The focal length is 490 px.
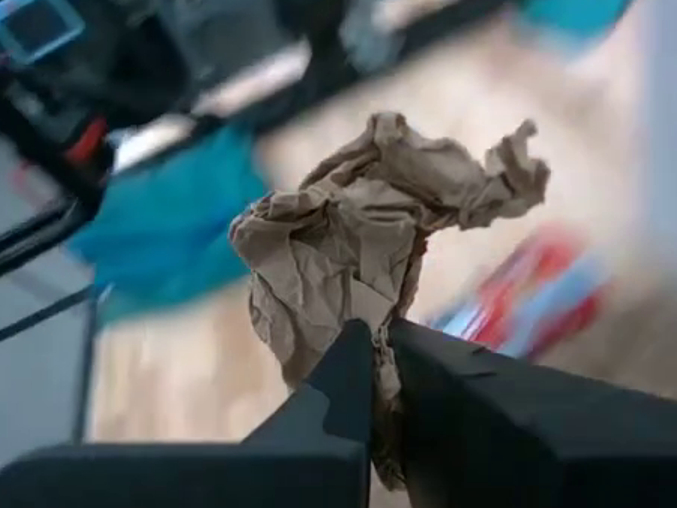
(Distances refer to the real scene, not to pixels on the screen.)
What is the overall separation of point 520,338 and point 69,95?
1.703 ft

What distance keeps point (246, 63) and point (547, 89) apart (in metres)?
2.21

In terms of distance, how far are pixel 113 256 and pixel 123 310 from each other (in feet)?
0.20

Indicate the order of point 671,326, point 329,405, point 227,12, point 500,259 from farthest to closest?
point 227,12 → point 500,259 → point 671,326 → point 329,405

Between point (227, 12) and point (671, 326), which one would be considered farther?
point (227, 12)

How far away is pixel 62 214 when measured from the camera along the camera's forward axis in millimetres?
661

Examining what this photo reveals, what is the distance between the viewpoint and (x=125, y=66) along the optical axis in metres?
2.40

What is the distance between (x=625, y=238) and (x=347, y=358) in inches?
13.62

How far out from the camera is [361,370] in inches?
2.94

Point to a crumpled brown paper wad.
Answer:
(367, 238)

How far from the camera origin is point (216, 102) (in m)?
0.71

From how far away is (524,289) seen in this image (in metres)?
0.30

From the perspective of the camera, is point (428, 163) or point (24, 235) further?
point (24, 235)

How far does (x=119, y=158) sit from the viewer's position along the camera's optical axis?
0.70m

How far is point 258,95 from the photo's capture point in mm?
656

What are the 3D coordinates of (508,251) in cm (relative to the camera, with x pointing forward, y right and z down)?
(38.5, 13.3, -0.2)

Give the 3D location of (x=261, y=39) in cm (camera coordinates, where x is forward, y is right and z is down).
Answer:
(253.7, -40.4, -112.4)

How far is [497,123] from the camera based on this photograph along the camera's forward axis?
0.48m
